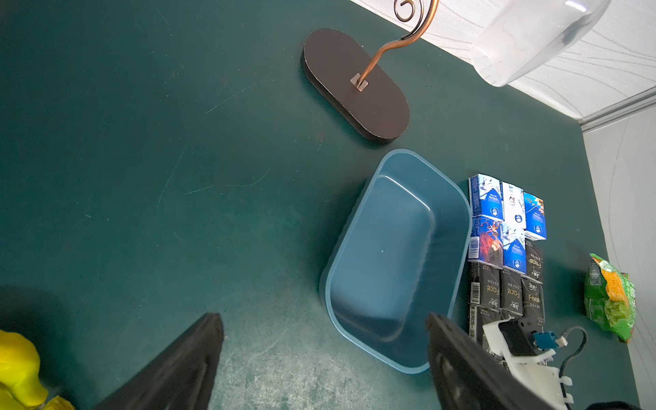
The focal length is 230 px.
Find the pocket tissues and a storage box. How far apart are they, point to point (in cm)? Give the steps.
Pocket tissues: pixel (508, 247), depth ~ 39.4 cm
Storage box: pixel (384, 248), depth ~ 34.5 cm
Difference in the image plane ~ 22.6 cm
Depth difference = 39.4 - 34.5 = 4.9 cm
Straight-line distance = sqrt(difference in the image plane**2 + depth difference**2) = sqrt(22.6**2 + 4.9**2) = 23.1 cm
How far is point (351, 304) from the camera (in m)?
0.311
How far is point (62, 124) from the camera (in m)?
0.260
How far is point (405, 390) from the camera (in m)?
0.306
